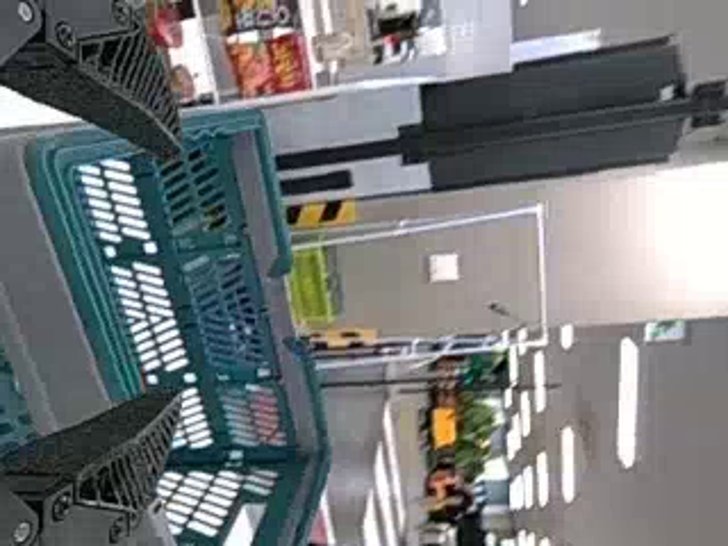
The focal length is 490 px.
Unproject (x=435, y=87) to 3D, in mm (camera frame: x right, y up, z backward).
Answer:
(211, 546, -1441)

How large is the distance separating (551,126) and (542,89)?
0.396ft

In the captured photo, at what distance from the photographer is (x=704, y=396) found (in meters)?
2.935

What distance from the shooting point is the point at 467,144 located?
1.368 metres

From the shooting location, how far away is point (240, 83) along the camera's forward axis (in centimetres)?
142.4

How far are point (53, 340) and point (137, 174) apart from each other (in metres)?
0.279

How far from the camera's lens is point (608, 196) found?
208.1 centimetres

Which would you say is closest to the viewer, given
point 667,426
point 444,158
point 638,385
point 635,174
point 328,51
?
point 328,51

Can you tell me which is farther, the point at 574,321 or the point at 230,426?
the point at 574,321

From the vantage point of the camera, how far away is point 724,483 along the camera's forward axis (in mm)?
2771

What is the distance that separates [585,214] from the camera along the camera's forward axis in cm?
212.2

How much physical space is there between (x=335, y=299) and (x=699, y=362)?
2.362 m

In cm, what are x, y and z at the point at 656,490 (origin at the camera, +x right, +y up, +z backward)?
(220.6, -164.0, -364.7)

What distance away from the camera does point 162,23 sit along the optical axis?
1.394 m

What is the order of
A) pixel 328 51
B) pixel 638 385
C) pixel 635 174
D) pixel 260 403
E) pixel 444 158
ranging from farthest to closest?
1. pixel 638 385
2. pixel 635 174
3. pixel 444 158
4. pixel 328 51
5. pixel 260 403

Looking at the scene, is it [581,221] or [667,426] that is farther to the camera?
[667,426]

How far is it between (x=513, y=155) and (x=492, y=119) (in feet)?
0.455

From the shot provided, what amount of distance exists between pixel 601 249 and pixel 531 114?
3.514 ft

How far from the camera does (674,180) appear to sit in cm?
202.6

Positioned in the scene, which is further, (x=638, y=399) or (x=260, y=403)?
(x=638, y=399)

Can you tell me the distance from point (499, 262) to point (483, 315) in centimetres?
27.1

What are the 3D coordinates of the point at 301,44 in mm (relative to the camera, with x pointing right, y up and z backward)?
(-187, 687, -1474)

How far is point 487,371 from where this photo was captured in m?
7.210
